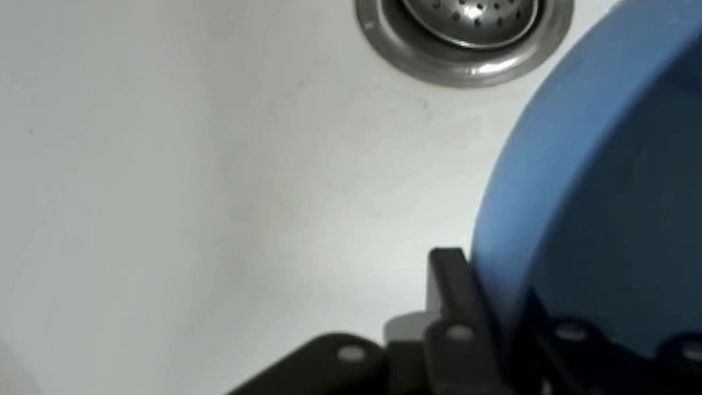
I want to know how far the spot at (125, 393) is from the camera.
The spot at (125, 393) appears at a camera distance of 52.8 cm.

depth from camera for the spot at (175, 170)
The depth of the spot at (175, 170) is 50.3 cm.

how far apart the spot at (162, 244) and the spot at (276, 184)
Going straight from the spot at (162, 244) to the spot at (276, 184) covers 9.1 cm.

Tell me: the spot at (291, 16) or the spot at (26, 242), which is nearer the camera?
Between the spot at (26, 242) and the spot at (291, 16), the nearer to the camera turns out to be the spot at (26, 242).

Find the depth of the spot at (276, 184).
The distance from the camera to the spot at (276, 184) comes out to 55.3 cm.

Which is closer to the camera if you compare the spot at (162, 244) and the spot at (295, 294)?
For the spot at (162, 244) versus the spot at (295, 294), closer to the camera is the spot at (162, 244).

